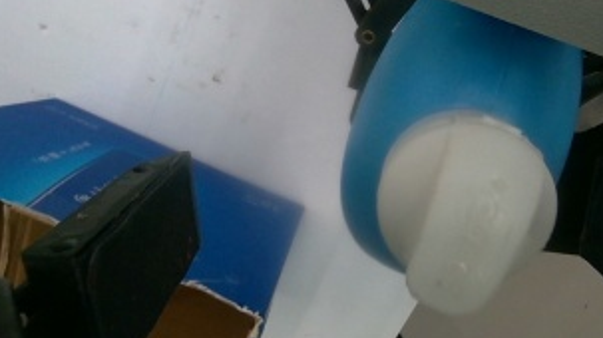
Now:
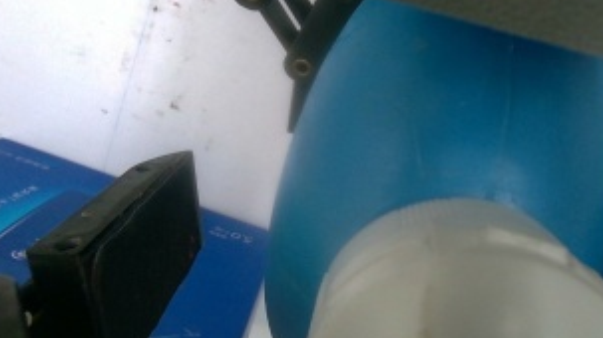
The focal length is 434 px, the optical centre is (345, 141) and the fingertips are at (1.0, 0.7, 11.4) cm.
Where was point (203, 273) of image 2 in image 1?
[238, 232]
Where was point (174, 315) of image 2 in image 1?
[215, 263]
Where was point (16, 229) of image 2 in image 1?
[77, 176]
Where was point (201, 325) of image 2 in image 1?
[239, 274]
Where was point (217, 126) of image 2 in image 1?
[254, 100]
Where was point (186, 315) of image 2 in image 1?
[225, 264]
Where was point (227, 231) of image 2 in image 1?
[257, 199]
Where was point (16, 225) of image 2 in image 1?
[76, 173]
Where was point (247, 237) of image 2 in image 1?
[275, 205]
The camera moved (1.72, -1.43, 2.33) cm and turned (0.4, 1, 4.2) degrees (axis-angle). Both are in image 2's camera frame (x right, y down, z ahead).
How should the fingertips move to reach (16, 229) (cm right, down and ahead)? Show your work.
Match in image 1: (77, 176)
Lens distortion: small
Without the rotation = (77, 176) rotated by (-0.4, -1, -4.2) degrees = (70, 199)
Disparity in x = 70 - 16 = 54 px
Pixels from centre = 70 - 345 = -275 px
Depth = (focal length · move right - pixels from centre · move ahead) / disparity = (434 · 1.72 - (-275) · 2.33) / 54 = (746.48 - (-640.75)) / 54 = 1387.23 / 54 = 25.7 cm
Right of the camera ≈ -19.7 cm
Down from the camera ≈ 5.3 cm
Offset = (right, down, depth) - fingertips = (-19.7, 5.3, 25.7) - (1.0, 0.7, 11.4) = (-20.7, 4.6, 14.3) cm
Between the fingers? no
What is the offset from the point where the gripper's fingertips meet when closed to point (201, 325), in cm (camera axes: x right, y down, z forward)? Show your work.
Match in image 1: (239, 274)
Lens distortion: small
Without the rotation = (239, 274) rotated by (-0.4, -1, -4.2) degrees = (241, 286)
Disparity in x = 241 - 201 = 40 px
Pixels from centre = 241 - 345 = -104 px
Depth = (focal length · move right - pixels from centre · move ahead) / disparity = (434 · 1.72 - (-104) · 2.33) / 40 = (746.48 - (-242.32)) / 40 = 988.8 / 40 = 24.7 cm
Right of the camera = (x - centre x) · depth / focal length = (201 - 345) · 24.7 / 434 = -8.2 cm
Down from the camera = (y - centre y) · depth / focal length = (325 - 141) · 24.7 / 434 = 10.5 cm
Offset = (right, down, depth) - fingertips = (-8.2, 10.5, 24.7) - (1.0, 0.7, 11.4) = (-9.2, 9.8, 13.3) cm
Between the fingers? no
